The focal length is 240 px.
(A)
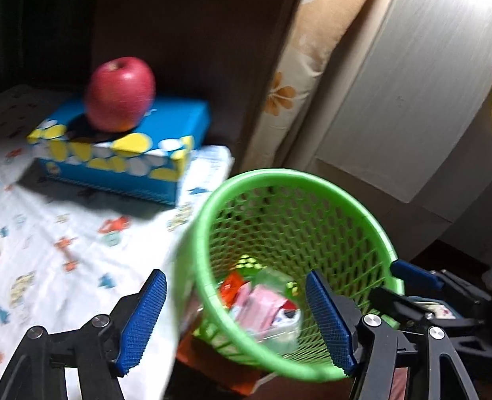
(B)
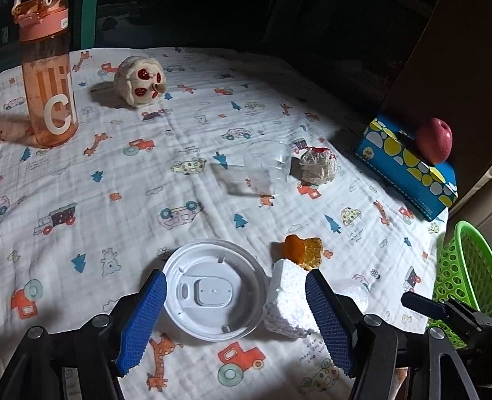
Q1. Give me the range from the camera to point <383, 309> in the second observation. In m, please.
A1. I'd estimate 0.239 metres.

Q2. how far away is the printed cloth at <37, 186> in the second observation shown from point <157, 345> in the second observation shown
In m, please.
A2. Somewhere around 0.233 metres.

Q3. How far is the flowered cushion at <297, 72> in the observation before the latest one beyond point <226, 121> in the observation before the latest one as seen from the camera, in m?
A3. Estimated 0.195 metres.

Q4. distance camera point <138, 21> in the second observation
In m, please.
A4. I'd estimate 0.417 metres.

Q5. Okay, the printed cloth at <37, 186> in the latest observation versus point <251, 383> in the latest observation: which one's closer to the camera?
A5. I'd say point <251, 383> in the latest observation.

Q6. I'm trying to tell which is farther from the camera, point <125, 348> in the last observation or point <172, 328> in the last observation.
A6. That's point <172, 328> in the last observation.

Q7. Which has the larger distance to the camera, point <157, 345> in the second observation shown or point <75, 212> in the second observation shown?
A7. Point <75, 212> in the second observation shown.

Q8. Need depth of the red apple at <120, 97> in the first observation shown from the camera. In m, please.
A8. The camera is 0.211 metres from the red apple at <120, 97> in the first observation shown.

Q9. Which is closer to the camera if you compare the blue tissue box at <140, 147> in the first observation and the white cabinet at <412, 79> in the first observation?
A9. The blue tissue box is nearer.

